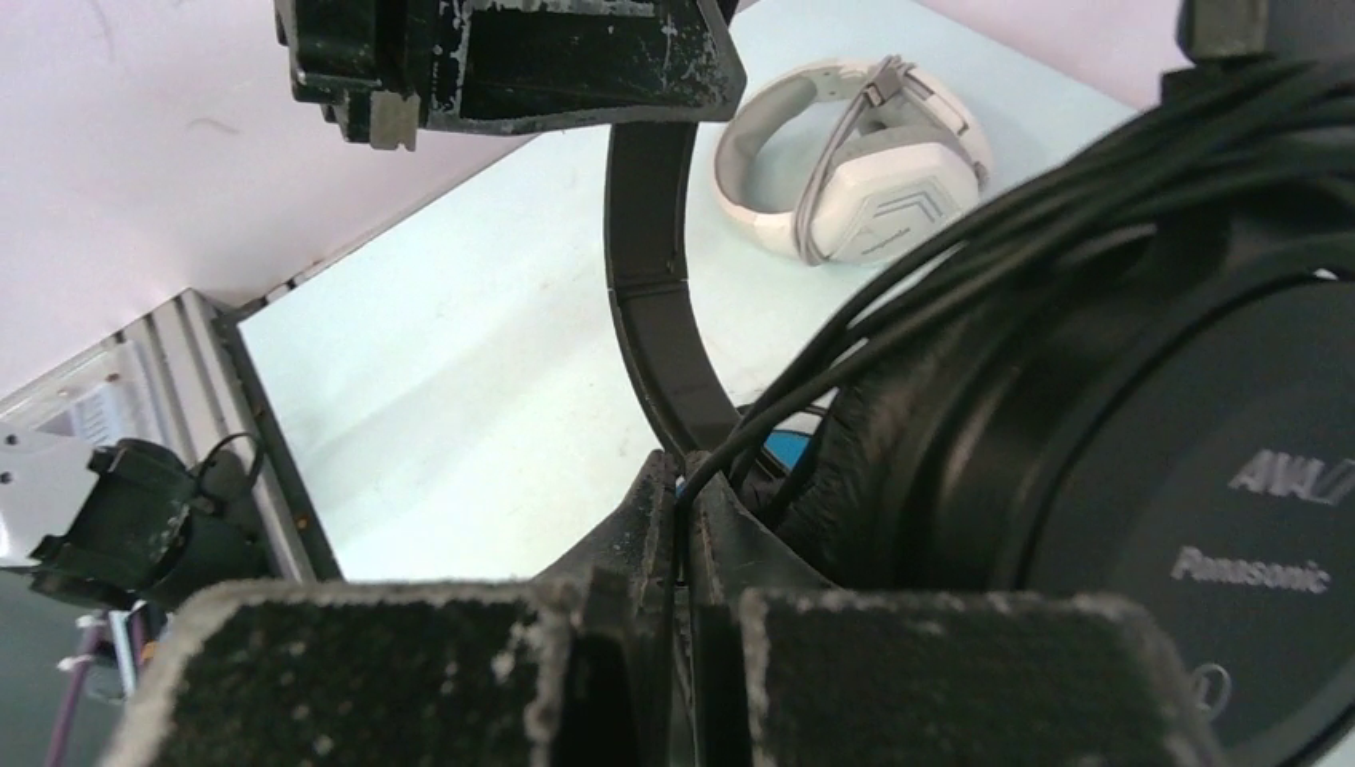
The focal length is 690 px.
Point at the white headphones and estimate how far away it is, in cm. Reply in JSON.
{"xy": [900, 176], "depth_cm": 44.1}
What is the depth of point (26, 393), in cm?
60.9
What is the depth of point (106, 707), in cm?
45.1
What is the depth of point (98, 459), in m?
0.37
